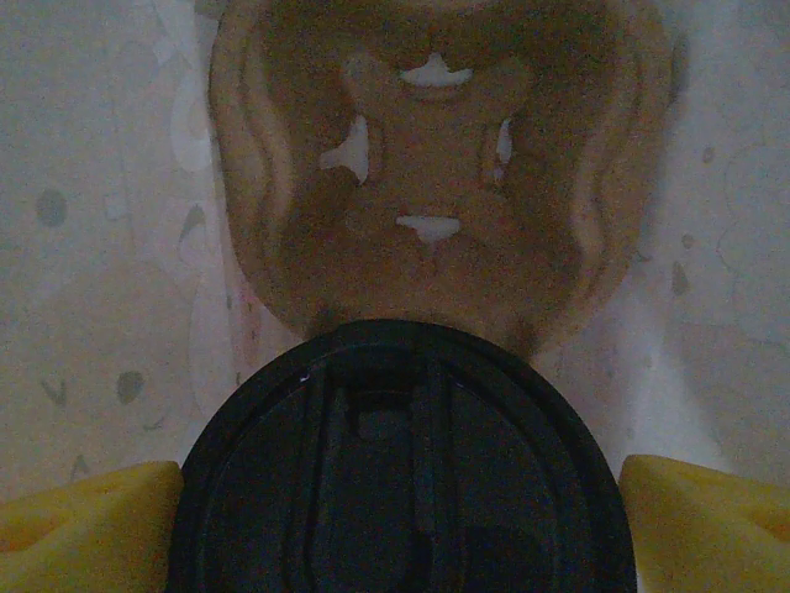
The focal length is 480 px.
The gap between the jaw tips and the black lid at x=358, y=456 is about 1.1 centimetres.
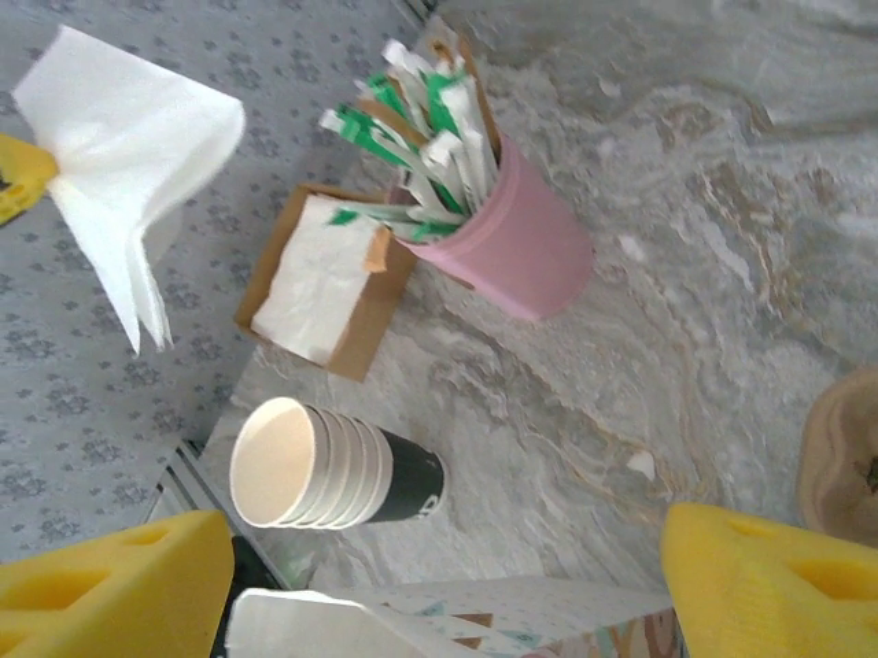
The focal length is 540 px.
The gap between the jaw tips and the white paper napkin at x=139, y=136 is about 33.0 centimetres.
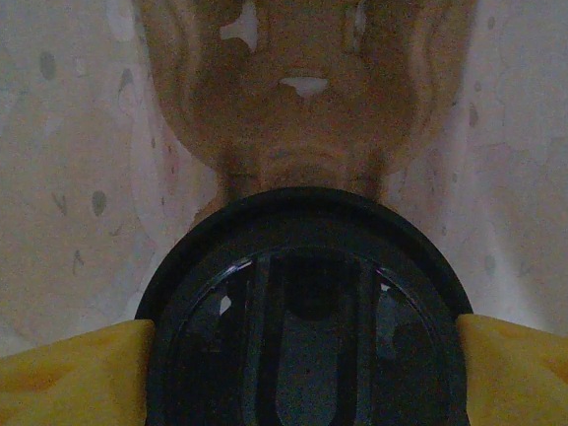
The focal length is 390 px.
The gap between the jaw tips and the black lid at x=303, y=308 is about 1.2 centimetres.
